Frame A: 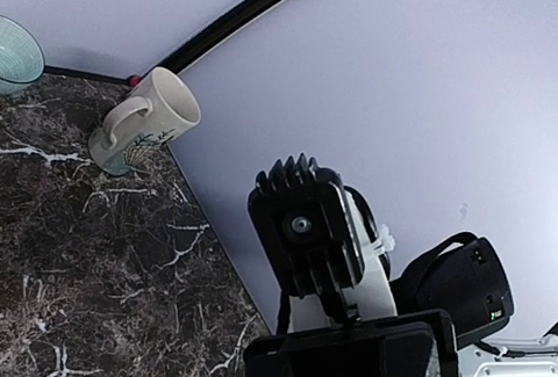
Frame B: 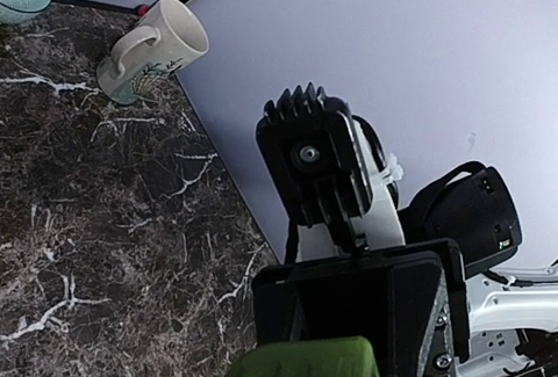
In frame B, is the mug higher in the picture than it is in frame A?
Yes

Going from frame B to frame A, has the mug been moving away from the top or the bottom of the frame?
The top

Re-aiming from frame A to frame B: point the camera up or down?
Down

